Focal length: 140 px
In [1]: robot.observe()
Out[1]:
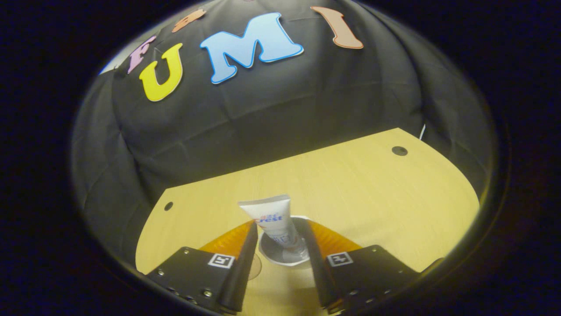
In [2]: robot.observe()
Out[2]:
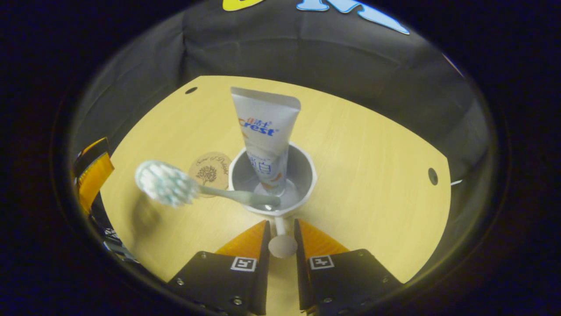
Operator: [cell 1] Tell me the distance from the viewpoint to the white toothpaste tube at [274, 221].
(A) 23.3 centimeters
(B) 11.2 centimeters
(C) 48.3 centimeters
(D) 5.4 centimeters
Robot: (B) 11.2 centimeters
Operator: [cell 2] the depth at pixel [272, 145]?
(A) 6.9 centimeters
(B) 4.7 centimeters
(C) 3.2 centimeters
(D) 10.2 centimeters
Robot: (D) 10.2 centimeters
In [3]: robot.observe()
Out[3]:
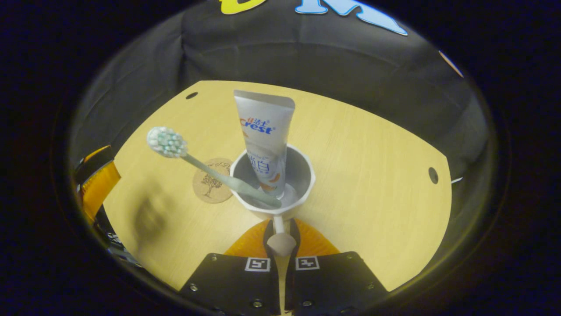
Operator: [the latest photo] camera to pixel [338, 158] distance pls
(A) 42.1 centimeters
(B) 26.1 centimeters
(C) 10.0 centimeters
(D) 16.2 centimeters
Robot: (B) 26.1 centimeters
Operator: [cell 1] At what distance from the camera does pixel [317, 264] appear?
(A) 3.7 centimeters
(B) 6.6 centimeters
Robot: (B) 6.6 centimeters
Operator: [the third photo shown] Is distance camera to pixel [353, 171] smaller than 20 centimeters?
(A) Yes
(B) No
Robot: (B) No
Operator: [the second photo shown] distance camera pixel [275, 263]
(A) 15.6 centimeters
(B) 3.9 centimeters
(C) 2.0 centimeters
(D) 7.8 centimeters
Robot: (A) 15.6 centimeters
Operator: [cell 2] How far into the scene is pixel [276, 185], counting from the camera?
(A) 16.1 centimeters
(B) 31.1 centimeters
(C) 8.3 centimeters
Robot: (A) 16.1 centimeters
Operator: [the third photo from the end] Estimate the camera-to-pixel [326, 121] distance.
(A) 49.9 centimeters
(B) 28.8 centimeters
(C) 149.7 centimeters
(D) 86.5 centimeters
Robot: (A) 49.9 centimeters
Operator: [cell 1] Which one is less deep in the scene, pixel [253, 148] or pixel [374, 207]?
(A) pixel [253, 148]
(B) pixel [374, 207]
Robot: (B) pixel [374, 207]
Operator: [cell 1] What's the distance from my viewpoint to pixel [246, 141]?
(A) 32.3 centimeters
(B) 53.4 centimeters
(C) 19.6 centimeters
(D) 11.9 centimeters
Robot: (B) 53.4 centimeters
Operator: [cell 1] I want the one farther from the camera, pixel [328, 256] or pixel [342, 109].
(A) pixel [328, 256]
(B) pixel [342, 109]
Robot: (B) pixel [342, 109]
